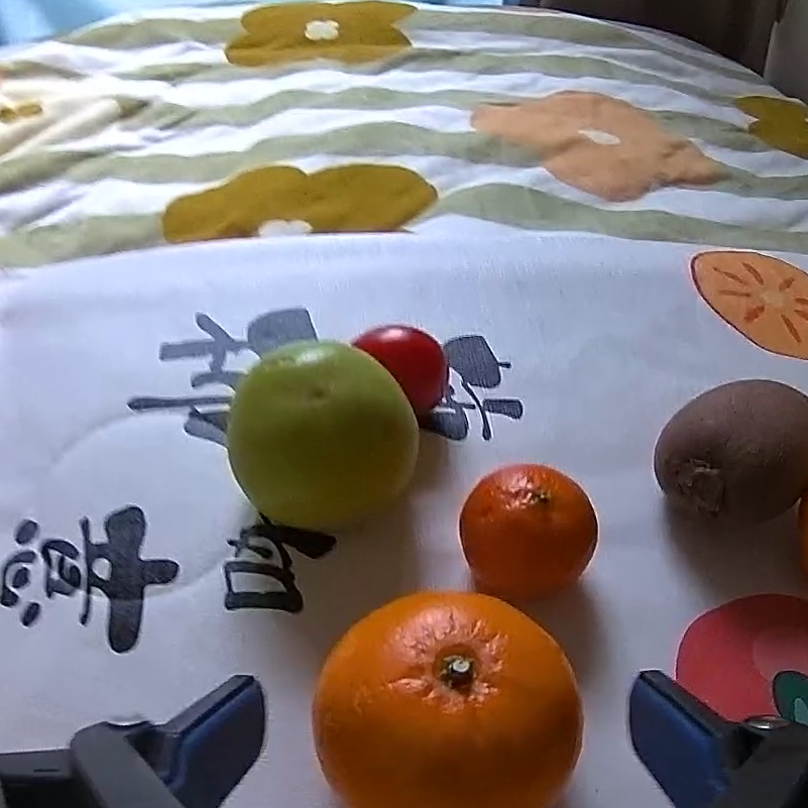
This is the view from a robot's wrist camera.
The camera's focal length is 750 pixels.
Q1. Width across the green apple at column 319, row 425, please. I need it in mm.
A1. 50 mm

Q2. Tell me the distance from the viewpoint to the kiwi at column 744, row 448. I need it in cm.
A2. 20.8 cm

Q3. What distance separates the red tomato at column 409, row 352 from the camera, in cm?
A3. 22.9 cm

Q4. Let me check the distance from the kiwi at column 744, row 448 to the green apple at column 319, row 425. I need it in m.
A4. 0.121 m

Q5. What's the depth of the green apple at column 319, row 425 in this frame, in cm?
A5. 18.5 cm

